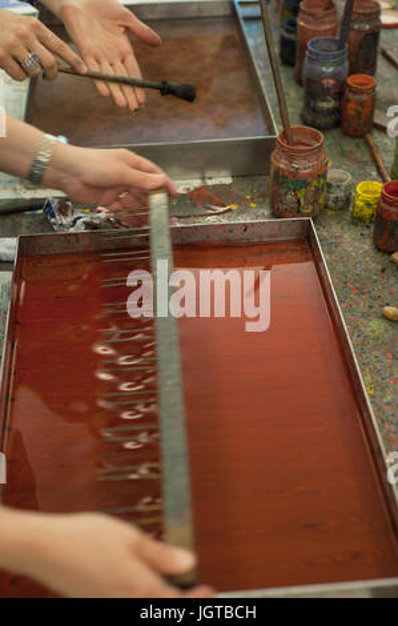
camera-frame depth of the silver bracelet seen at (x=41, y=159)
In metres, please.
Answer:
The silver bracelet seen at (x=41, y=159) sits about 1.046 m away.
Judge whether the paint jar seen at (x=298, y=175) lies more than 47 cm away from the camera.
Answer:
Yes.
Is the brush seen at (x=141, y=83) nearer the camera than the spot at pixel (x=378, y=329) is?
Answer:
No.
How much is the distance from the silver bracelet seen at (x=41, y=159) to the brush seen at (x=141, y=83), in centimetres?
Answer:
Straight line: 24.2 cm.
